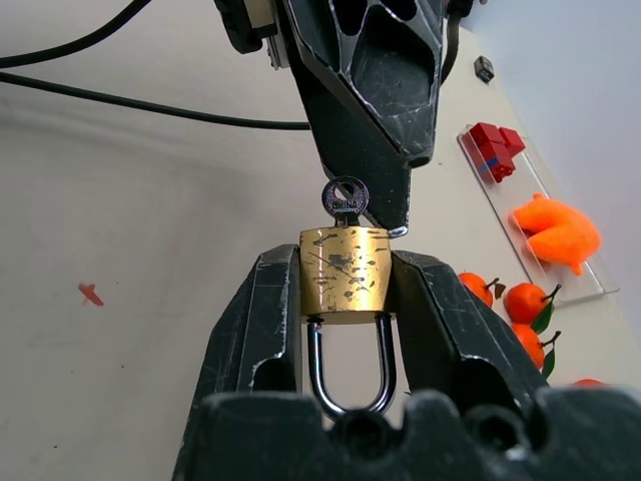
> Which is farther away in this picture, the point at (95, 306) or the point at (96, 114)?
The point at (96, 114) is further.
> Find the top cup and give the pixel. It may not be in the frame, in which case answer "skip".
skip
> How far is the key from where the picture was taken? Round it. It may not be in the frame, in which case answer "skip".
I'd say 11 cm.
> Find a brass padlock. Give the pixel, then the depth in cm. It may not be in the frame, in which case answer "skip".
(345, 273), 10 cm
